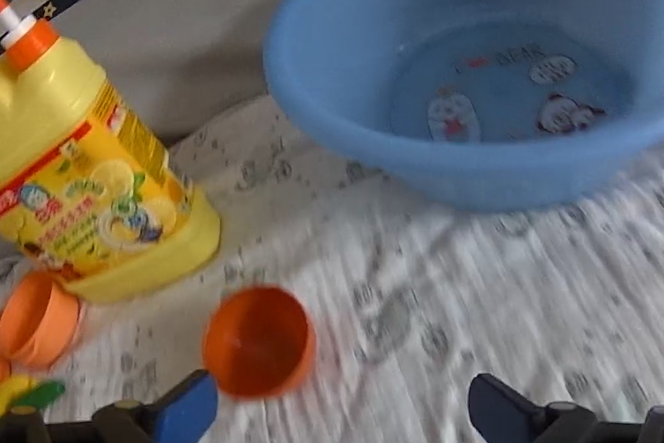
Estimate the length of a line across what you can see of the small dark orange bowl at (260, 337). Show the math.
Actual size: about 6.2 cm
Opposite edges: (256, 286), (261, 398)
Apparent size = sqrt((261 - 256)^2 + (398 - 286)^2) = 112 px
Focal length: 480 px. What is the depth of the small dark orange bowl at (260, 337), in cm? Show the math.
Depth = focal length * actual size / apparent size = 480 * 6.2 / 112 = 26.6 cm
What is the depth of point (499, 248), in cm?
25.6
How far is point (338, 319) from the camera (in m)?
0.276
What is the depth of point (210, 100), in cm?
39.3
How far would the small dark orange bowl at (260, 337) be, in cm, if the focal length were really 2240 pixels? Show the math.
Depth = focal length * actual size / apparent size = 2240 * 6.2 / 112 = 124.0 cm
